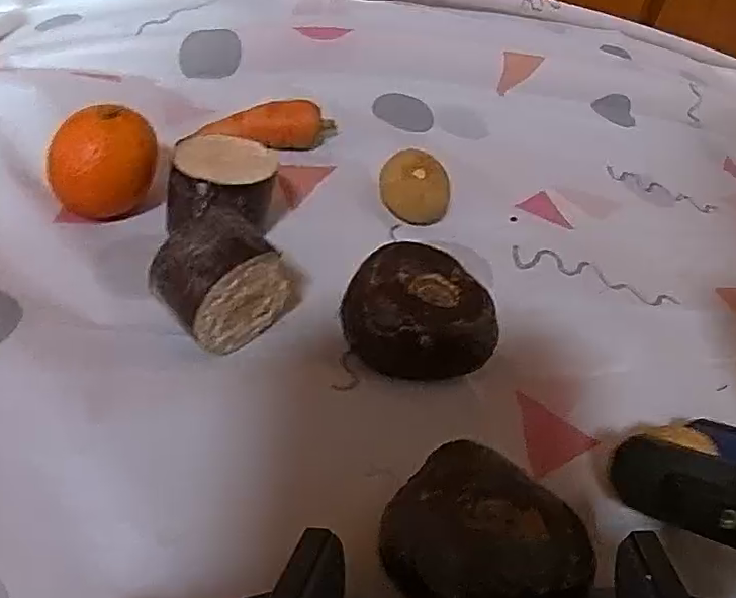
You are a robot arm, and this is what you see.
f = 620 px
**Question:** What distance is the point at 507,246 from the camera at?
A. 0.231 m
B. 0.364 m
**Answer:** A

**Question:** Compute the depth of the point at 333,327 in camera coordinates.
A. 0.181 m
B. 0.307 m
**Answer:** A

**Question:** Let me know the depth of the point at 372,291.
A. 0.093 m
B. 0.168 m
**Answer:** B

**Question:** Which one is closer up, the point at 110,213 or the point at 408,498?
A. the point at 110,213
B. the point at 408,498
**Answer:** B

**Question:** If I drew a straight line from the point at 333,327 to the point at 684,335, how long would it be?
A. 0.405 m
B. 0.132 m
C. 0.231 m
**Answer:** B

